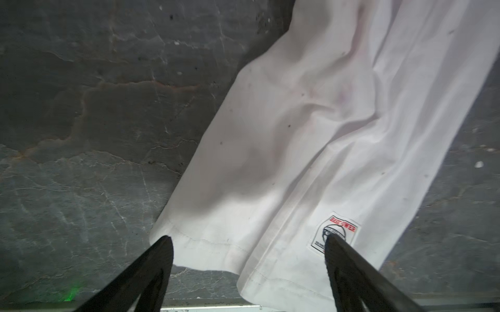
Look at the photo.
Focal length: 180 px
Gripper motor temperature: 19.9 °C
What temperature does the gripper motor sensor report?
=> 19.9 °C
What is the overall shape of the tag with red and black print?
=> Roughly rectangular
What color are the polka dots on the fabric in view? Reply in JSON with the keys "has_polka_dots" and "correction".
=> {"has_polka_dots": false, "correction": "The fabric is plain, with no polka dots."}
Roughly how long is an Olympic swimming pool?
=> An Olympic swimming pool is 50 metres long.
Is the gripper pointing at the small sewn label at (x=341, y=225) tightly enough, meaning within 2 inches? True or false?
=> False.
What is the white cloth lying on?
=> A dark, stone-like surface
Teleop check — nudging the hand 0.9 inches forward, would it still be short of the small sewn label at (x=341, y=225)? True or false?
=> True.
